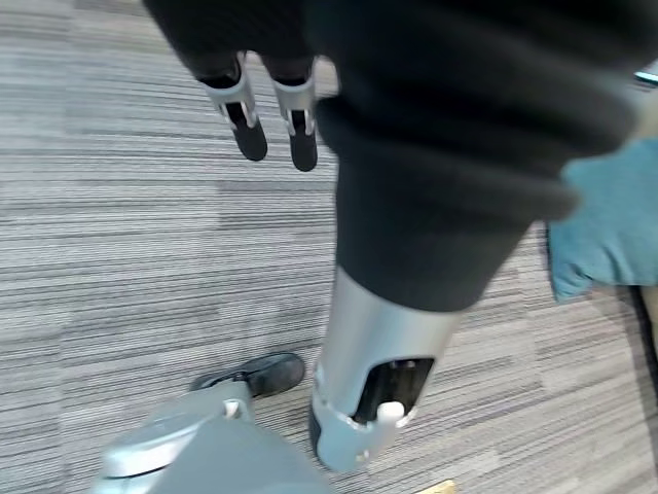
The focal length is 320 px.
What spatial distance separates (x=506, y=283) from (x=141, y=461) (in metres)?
0.85

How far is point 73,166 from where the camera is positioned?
55.9 cm

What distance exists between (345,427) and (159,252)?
58.8 cm

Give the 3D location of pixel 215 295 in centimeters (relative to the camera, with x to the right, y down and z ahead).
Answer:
(-22.3, 5.6, 59.6)

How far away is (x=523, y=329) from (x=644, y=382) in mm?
559

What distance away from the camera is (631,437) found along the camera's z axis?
0.93 m

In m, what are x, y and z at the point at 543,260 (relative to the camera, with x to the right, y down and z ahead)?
(0.589, -0.013, 0.919)

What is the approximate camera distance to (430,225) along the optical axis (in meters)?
0.07

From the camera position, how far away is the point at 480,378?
754mm

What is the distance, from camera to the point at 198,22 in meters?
0.07

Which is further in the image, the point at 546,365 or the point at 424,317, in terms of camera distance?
the point at 546,365

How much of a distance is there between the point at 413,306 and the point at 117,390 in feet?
2.08

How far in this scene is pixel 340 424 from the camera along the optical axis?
92 millimetres

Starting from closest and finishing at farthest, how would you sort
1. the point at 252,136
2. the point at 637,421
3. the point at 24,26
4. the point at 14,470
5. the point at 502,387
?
the point at 252,136 → the point at 14,470 → the point at 24,26 → the point at 502,387 → the point at 637,421

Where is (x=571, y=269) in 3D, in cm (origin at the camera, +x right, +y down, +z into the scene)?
(64.1, 1.0, 88.2)

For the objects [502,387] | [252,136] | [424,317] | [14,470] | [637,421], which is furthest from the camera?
[637,421]

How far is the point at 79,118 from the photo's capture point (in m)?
0.57

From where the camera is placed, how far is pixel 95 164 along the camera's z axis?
56.9 centimetres

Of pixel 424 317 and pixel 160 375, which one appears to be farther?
pixel 160 375

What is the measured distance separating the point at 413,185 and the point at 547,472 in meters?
1.01

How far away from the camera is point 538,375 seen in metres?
0.83

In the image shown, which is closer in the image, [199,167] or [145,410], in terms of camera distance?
[145,410]

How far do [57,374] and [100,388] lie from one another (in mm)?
68
